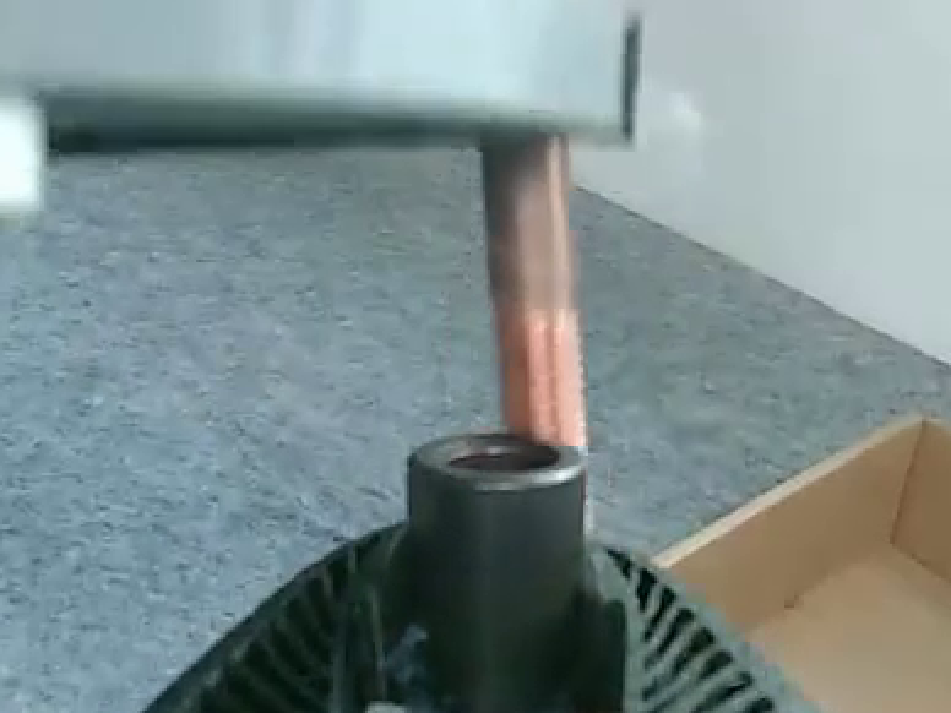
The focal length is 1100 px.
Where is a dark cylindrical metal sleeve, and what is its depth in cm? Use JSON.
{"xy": [493, 562], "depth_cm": 10.9}
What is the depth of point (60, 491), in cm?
34.3
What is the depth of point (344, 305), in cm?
48.0
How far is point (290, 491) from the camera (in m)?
0.359
